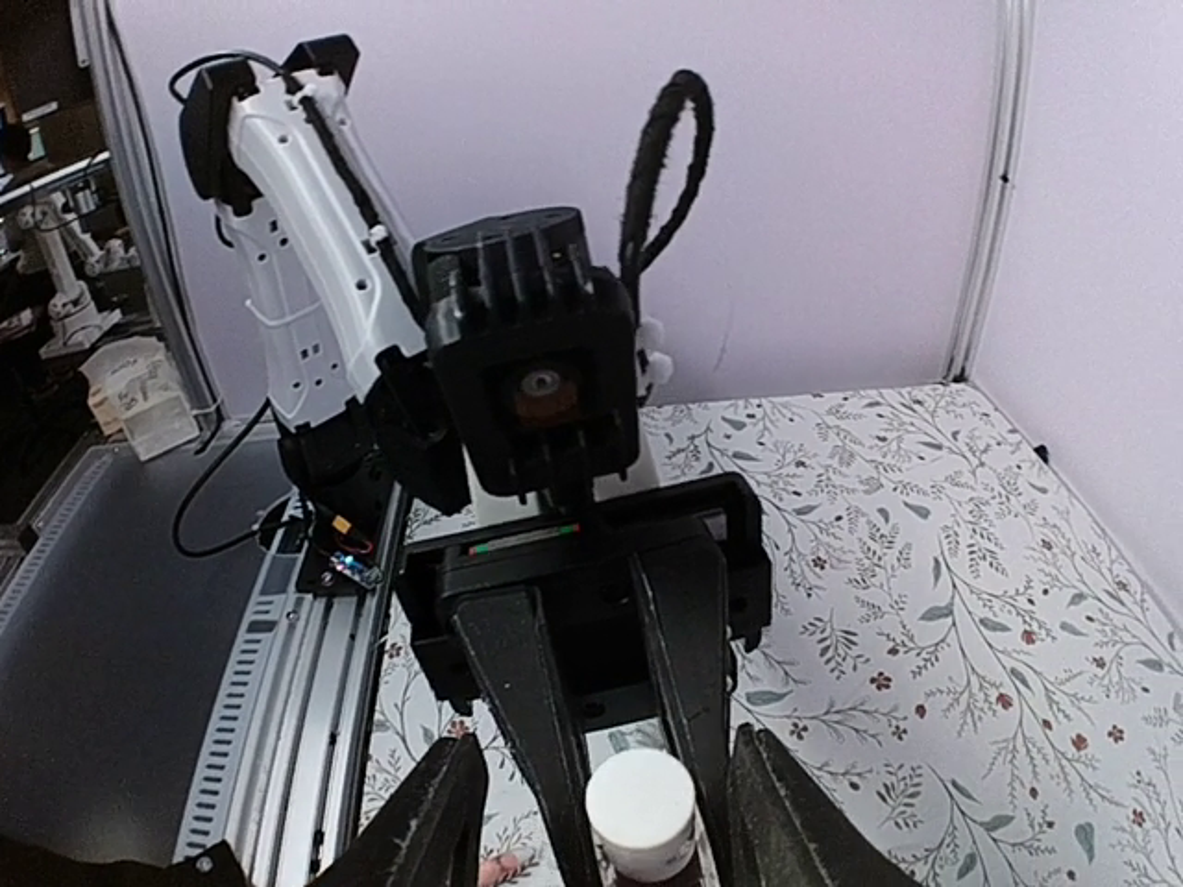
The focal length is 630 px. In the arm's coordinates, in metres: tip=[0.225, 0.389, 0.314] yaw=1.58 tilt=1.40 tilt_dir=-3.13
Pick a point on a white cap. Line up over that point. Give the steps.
White cap: pixel (638, 795)
Spot straight below the gripper: (607, 811)
Error right in the picture ~ 0.006 m
Error up in the picture ~ -0.010 m (measured in the arm's xy plane; from this camera angle, the point appears above the landing spot)
Picture right, in the arm's axes = (cos(yaw), sin(yaw)) = (cos(1.58), sin(1.58)) = (-0.009, 1.000)
Picture up, in the arm's axes = (-sin(yaw), cos(yaw)) = (-1.000, -0.009)
Move = error right * picture right + error up * picture up = 0.006 * (-0.009, 1.000) + (-0.010) * (-1.000, -0.009) = (0.010, 0.006) m
Goal = tip + move = (0.225, 0.389) + (0.010, 0.006) = (0.235, 0.395) m
Length of the move = sqrt(0.010**2 + 0.006**2) = 0.012 m
Lined up before the move (within 0.02 m)? 0.012 < 0.02, so yes
